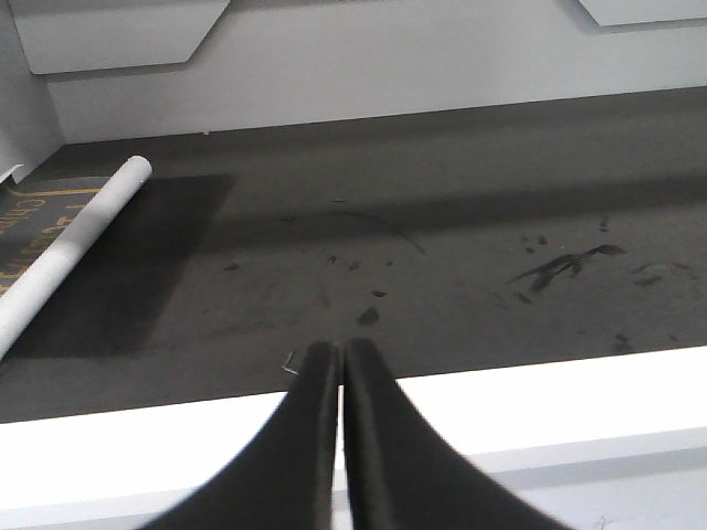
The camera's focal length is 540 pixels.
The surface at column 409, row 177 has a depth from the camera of 72cm.
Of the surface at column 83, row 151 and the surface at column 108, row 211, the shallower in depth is the surface at column 108, row 211.
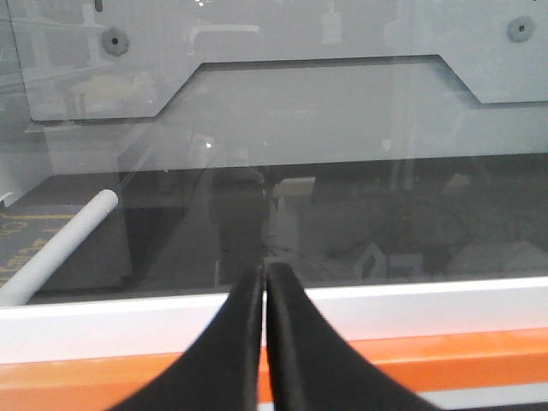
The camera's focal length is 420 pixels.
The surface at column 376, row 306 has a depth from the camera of 27cm.
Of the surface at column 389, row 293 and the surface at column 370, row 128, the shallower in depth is the surface at column 389, row 293.
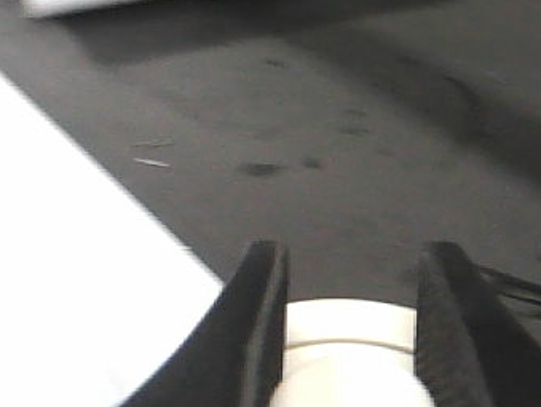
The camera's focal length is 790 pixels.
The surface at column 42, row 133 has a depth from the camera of 53cm.
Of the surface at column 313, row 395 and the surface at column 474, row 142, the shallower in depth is the surface at column 313, row 395.
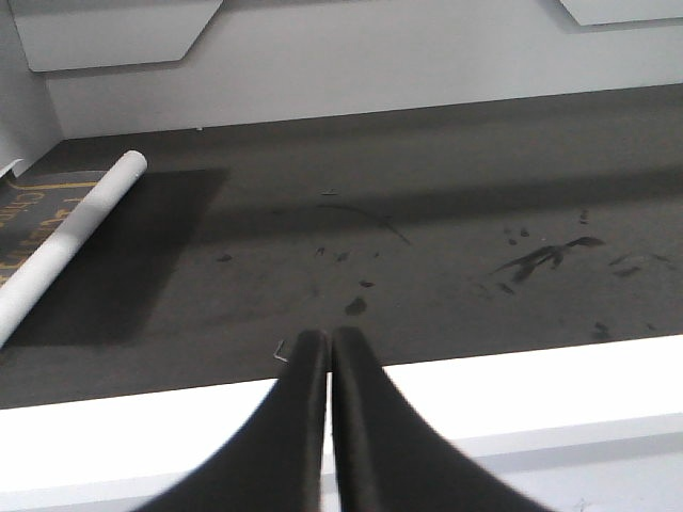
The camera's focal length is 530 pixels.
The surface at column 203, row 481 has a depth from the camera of 6cm.
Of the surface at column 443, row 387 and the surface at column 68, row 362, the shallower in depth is the surface at column 443, row 387.
